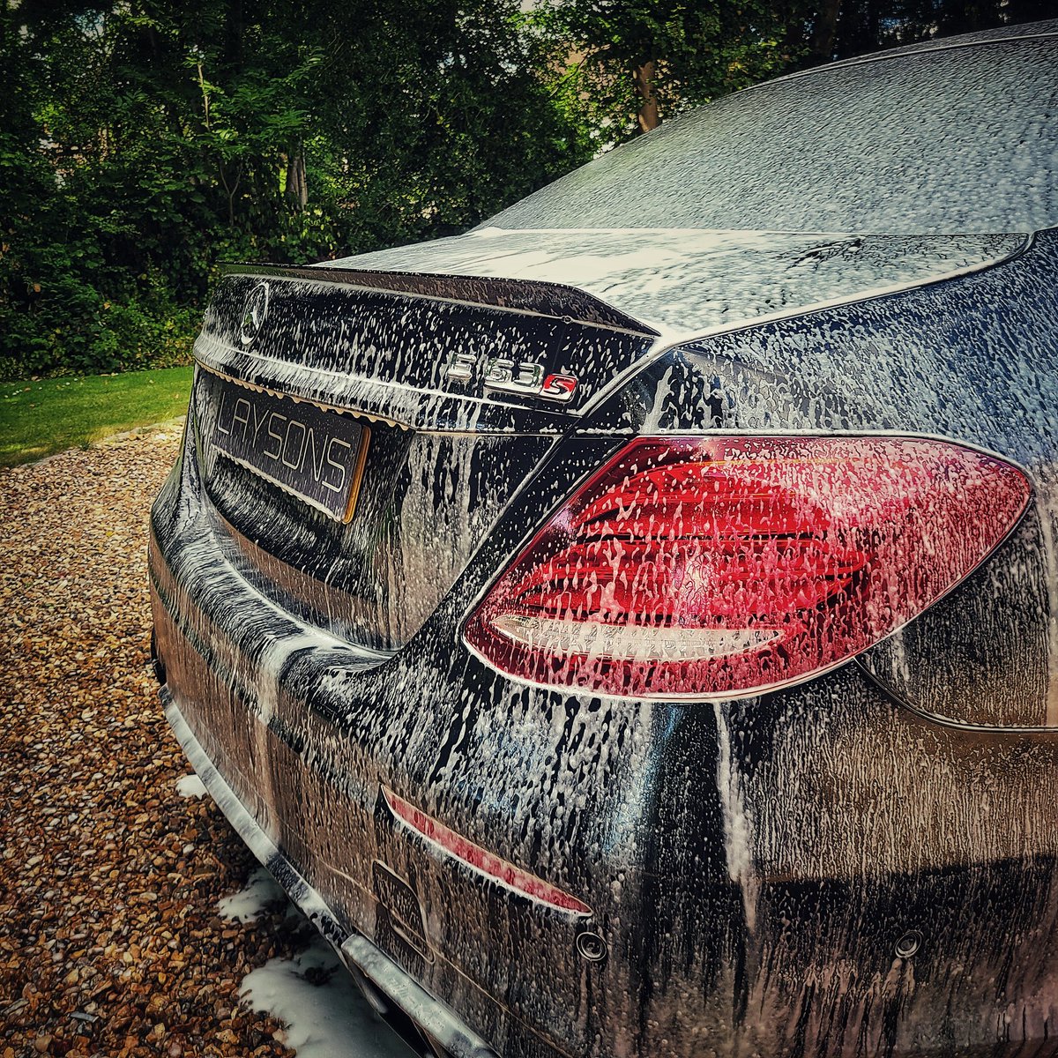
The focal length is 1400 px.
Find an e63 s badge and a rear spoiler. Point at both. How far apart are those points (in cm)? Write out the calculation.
E63 s badge: pixel (513, 376), depth ≈ 164.1 cm
Rear spoiler: pixel (469, 292), depth ≈ 175.1 cm
Gap across the image ≈ 13.1 cm
Depth gap = 175.1 - 164.1 = 11.0 cm
Straight-line distance = sqrt(gap across the image^2 + depth gap^2) = sqrt(13.1^2 + 11.0^2) = 17.1 cm
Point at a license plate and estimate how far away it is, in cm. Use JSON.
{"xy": [290, 443], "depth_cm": 208.8}
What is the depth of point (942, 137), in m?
2.21
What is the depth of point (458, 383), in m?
1.70
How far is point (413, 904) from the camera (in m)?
1.69
